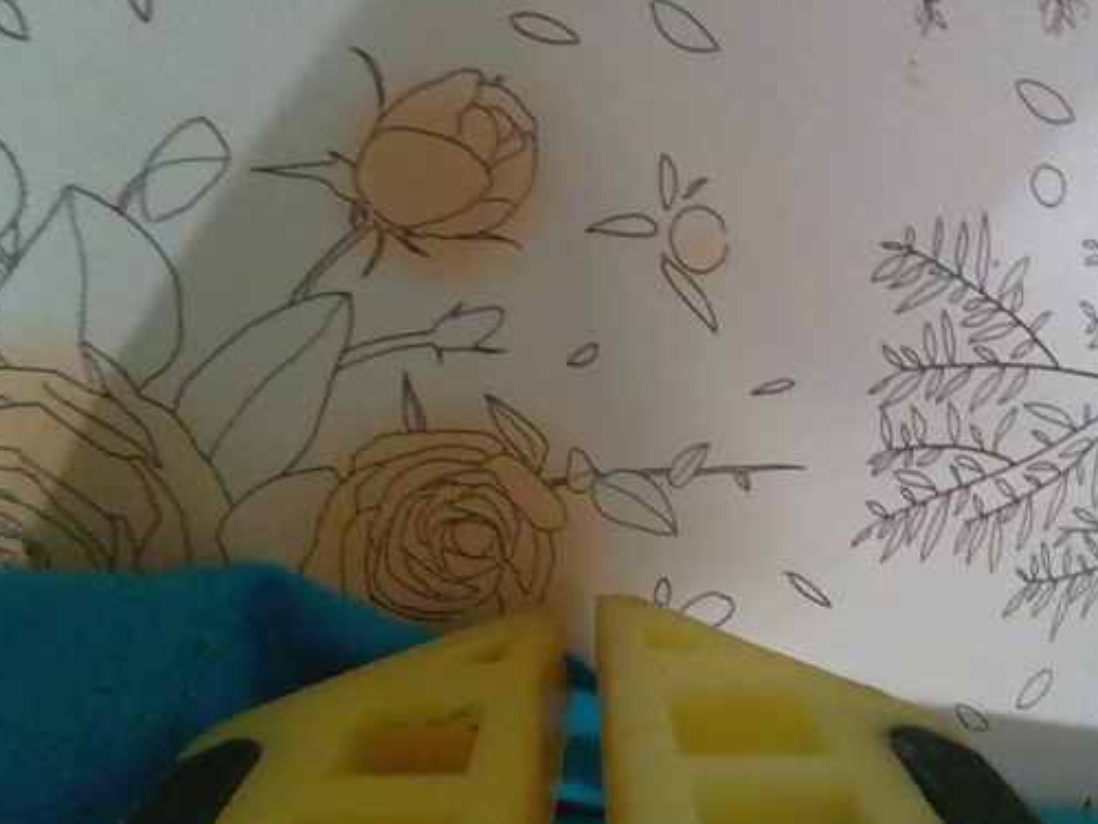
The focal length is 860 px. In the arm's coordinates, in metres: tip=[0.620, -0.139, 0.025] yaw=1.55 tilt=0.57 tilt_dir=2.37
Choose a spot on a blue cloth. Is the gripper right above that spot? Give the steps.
Blue cloth: at (53, 691)
Spot straight below the gripper: (569, 639)
Error right in the picture ~ -0.050 m
Error up in the picture ~ 0.004 m
Picture right, in the arm's axes = (cos(yaw), sin(yaw)) = (cos(1.55), sin(1.55)) = (0.021, 1.000)
Picture up, in the arm's axes = (-sin(yaw), cos(yaw)) = (-1.000, 0.021)
Move = error right * picture right + error up * picture up = -0.050 * (0.021, 1.000) + 0.004 * (-1.000, 0.021) = (-0.005, -0.050) m
Target = tip + move = (0.620, -0.139) + (-0.005, -0.050) = (0.615, -0.189) m
Distance to move = sqrt((-0.005)**2 + (-0.050)**2) = 0.050 m
Lined up (within 0.02 m)? 0.050 >= 0.02, so no
